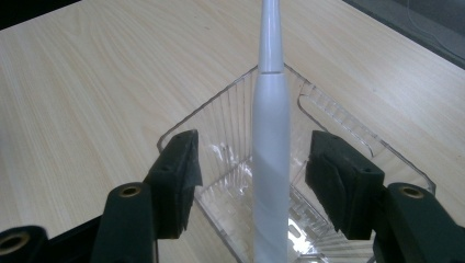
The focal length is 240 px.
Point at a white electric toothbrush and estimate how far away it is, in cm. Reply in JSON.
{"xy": [272, 115], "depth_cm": 13.5}
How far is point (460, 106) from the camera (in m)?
0.275
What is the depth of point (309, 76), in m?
0.302
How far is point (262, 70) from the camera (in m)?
0.136
